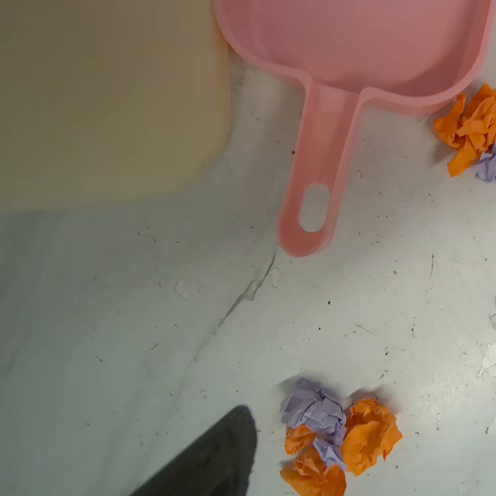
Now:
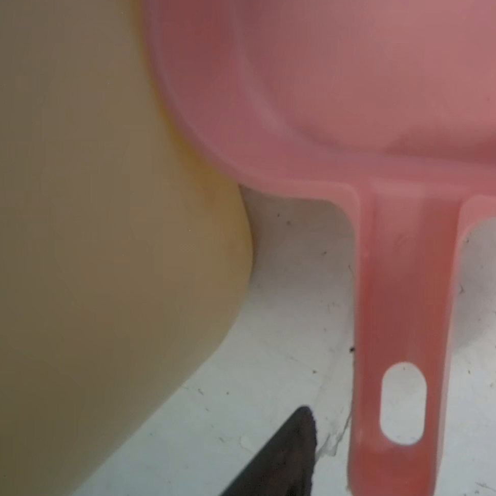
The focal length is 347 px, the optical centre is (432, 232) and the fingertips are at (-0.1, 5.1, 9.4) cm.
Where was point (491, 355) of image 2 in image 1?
[374, 222]
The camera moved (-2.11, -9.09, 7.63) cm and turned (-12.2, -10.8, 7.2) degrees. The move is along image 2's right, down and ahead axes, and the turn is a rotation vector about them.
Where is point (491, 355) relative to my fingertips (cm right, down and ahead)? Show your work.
In image 1: (374, 222)
Lens distortion: small
Corrected for the turn = (374, 222) rotated by (12.2, 10.8, -7.2) degrees = (434, 151)
Shift in y = 151 − 355 = -204 px
Pixels from centre = 151 − 232 = -81 px
Depth = (focal length × move down − pixels from centre × move ahead) ÷ shift = (347 × (-9.09) − (-81) × 7.63) ÷ (-204) = (-3154.23 − (-618.03)) ÷ (-204) = -2536.2 ÷ (-204) = 12.4 cm
Right of the camera ≈ 2.1 cm
Down from the camera ≈ 4.1 cm
Offset = (right, down, depth) − fingertips = (2.1, 4.1, 12.4) − (-0.1, 5.1, 9.4) = (2.2, -1.0, 3.0) cm
Would closing now pinch that exact spot? no
